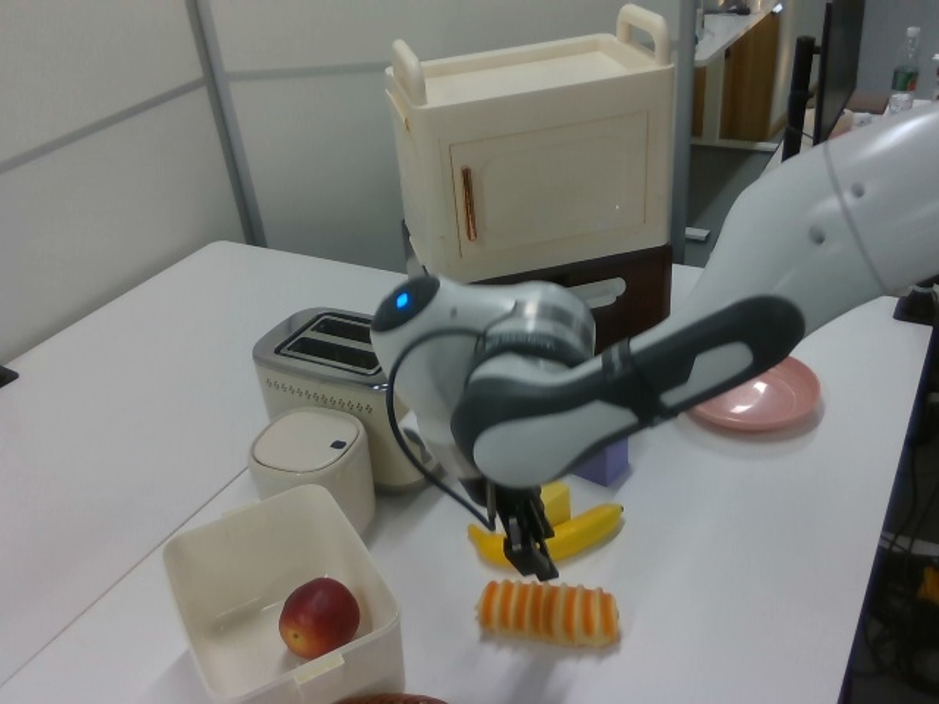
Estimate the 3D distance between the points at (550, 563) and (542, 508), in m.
0.060
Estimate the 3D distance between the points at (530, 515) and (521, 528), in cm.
2.1
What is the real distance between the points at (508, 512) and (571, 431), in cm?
23.0
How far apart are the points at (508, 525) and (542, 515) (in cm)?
9.8
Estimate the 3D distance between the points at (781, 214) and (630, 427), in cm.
17.3
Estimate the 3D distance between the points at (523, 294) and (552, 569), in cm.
32.1
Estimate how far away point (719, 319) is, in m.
0.572
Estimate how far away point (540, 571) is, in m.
0.856
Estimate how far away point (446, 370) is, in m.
0.719
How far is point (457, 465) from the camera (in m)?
0.787
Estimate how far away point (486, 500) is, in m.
0.824
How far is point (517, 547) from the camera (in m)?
0.824
